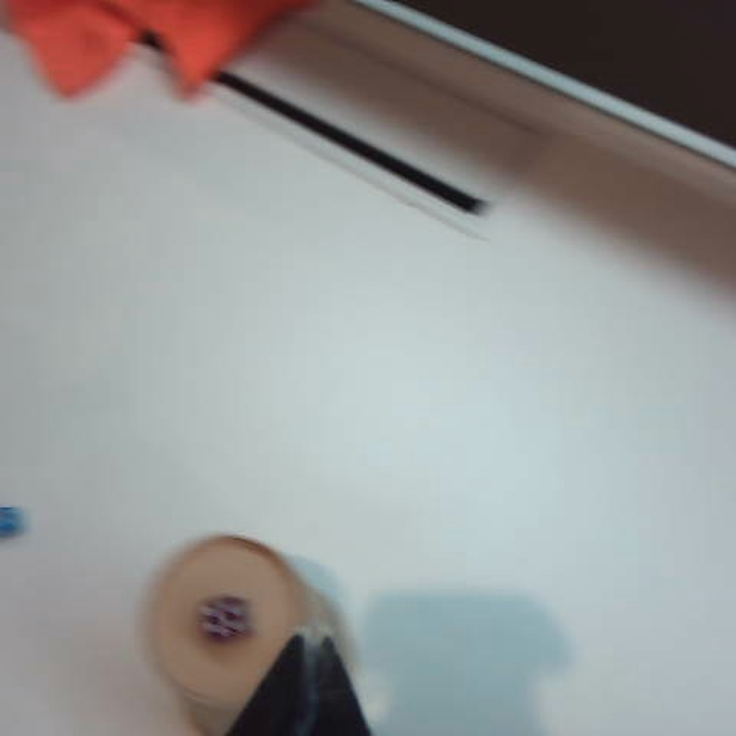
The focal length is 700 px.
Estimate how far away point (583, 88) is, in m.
0.52
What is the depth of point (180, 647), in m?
0.23
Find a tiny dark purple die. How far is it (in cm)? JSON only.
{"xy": [223, 617], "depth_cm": 23.3}
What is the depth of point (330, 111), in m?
0.50
